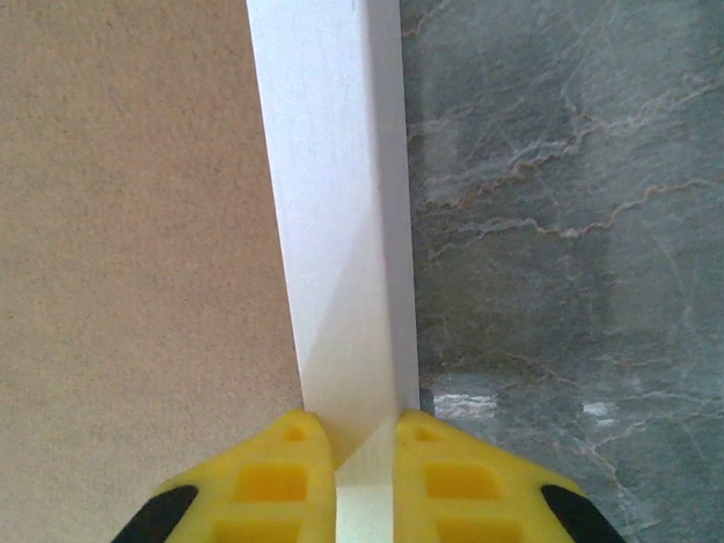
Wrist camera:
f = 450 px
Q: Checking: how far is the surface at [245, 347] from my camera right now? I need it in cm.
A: 12 cm
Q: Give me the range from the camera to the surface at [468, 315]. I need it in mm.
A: 100 mm
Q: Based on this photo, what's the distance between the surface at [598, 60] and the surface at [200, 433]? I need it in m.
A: 0.13 m
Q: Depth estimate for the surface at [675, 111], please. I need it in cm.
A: 8 cm
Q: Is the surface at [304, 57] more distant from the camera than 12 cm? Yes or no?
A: no
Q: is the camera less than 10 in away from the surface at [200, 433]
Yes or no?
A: yes
